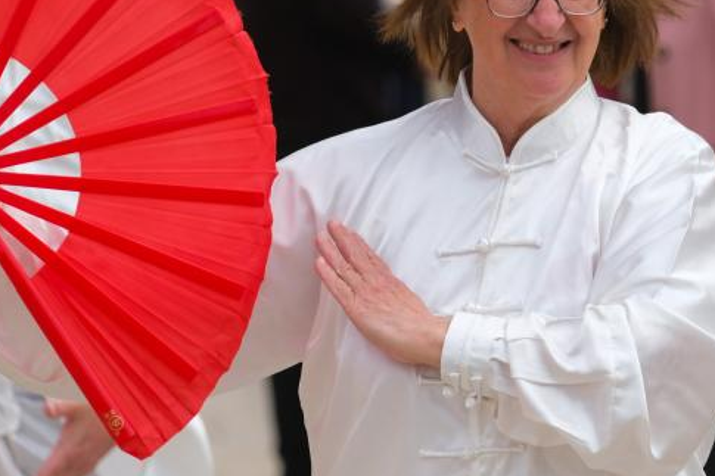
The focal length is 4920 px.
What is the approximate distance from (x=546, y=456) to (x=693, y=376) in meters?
0.21

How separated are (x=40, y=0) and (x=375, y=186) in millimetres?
543

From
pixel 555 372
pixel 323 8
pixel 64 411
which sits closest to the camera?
pixel 555 372

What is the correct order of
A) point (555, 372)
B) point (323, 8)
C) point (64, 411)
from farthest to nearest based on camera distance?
point (323, 8), point (64, 411), point (555, 372)

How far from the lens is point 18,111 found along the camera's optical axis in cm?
666

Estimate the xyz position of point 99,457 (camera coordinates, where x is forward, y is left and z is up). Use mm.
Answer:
(7435, 389, -331)

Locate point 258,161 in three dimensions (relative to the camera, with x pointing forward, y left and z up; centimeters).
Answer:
(624, 13, 10)

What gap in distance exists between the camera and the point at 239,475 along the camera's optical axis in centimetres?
1405

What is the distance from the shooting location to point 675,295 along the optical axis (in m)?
5.97

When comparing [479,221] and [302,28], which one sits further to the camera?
[302,28]

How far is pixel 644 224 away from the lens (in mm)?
6097

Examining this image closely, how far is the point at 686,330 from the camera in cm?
594

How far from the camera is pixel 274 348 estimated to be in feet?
21.1

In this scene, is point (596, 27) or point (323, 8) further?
point (323, 8)

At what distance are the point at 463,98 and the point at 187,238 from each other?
0.43m

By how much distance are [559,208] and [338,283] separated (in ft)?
1.01

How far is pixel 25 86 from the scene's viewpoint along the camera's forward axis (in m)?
6.43

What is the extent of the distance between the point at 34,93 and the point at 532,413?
3.85 feet

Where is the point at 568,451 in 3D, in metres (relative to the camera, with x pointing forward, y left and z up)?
(6.03, -0.26, -0.26)

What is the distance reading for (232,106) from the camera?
6332mm

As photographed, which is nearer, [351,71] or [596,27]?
[596,27]

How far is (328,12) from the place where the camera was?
41.3 feet

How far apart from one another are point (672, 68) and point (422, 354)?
3.78 m
